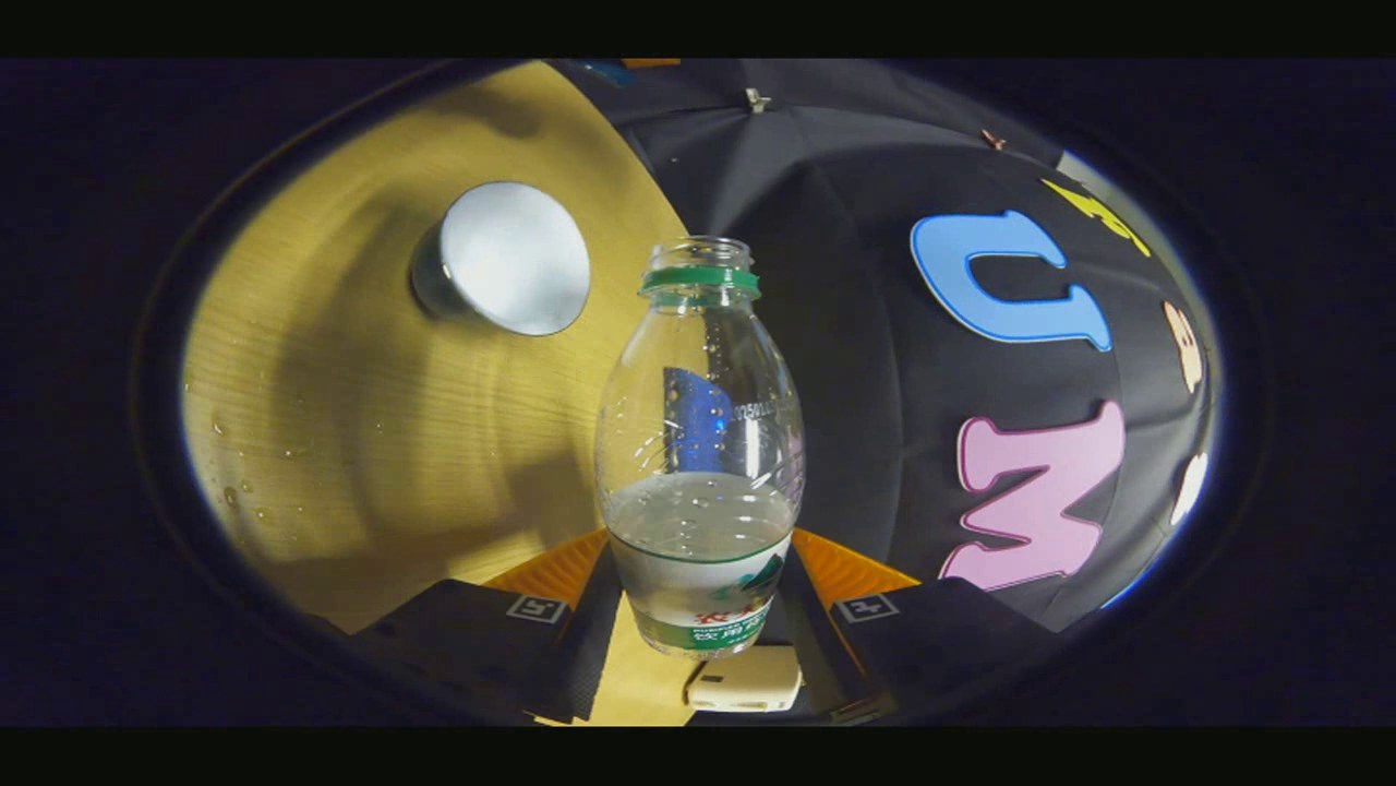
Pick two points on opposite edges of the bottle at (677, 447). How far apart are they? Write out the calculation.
Real span ≈ 6.0 cm
Opposite edges: (596, 447), (802, 447)
Span in the image = 802 − 596 = 206 px
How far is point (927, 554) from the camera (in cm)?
38.1
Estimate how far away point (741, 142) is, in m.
0.364
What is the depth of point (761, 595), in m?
0.101
